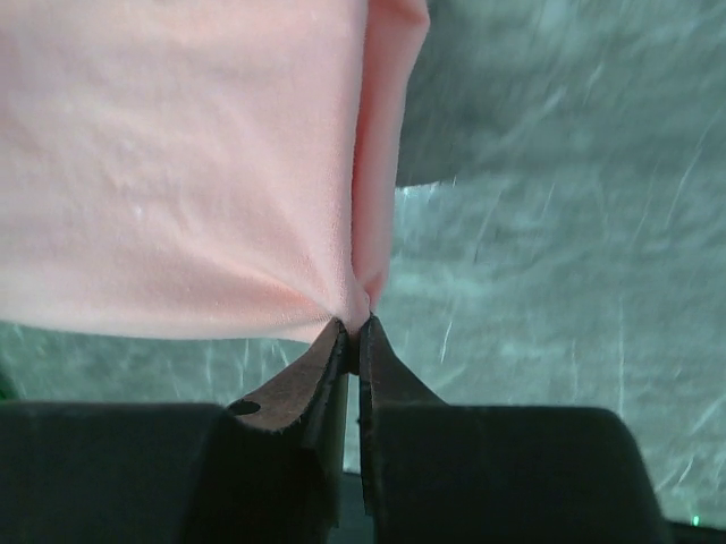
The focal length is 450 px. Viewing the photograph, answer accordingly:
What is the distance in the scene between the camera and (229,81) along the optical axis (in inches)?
6.99

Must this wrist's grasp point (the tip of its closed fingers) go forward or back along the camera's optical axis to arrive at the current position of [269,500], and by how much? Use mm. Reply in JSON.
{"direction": "back", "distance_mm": 99}

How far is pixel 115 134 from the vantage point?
201 millimetres

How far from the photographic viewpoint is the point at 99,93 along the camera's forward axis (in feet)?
0.648

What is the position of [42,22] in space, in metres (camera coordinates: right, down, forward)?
(-0.146, -0.110, 0.196)

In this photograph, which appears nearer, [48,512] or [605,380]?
[48,512]

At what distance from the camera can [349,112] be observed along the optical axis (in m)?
0.164

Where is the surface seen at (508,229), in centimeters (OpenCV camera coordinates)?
(6.6, -1.9, 21.5)

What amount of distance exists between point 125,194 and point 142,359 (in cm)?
20.6

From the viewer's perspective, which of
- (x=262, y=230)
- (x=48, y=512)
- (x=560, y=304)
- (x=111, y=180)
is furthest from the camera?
(x=560, y=304)

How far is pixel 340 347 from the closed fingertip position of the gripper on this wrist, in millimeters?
36

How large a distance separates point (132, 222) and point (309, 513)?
0.180 meters

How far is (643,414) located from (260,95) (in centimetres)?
25.4

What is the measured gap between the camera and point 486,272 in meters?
0.230

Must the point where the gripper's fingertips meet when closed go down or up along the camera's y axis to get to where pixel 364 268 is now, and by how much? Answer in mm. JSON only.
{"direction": "up", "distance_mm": 19}

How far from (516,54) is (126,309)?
0.674 ft

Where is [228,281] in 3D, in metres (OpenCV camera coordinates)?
(-0.060, 0.005, 0.188)

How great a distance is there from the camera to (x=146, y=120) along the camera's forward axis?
0.640 feet

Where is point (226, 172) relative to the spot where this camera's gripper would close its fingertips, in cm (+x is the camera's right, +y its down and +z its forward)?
(-5.6, -5.9, 3.9)

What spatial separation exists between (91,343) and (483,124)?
359 mm

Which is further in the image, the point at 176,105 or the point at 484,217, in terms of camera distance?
the point at 484,217

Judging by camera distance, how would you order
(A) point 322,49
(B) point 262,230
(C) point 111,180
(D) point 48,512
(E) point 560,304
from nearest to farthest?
1. (D) point 48,512
2. (A) point 322,49
3. (B) point 262,230
4. (C) point 111,180
5. (E) point 560,304

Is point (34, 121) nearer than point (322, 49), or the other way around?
point (322, 49)

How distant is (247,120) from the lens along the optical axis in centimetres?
18.0

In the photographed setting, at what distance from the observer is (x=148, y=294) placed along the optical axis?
20.4cm

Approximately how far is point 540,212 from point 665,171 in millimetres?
51

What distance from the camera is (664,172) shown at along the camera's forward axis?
0.183 metres
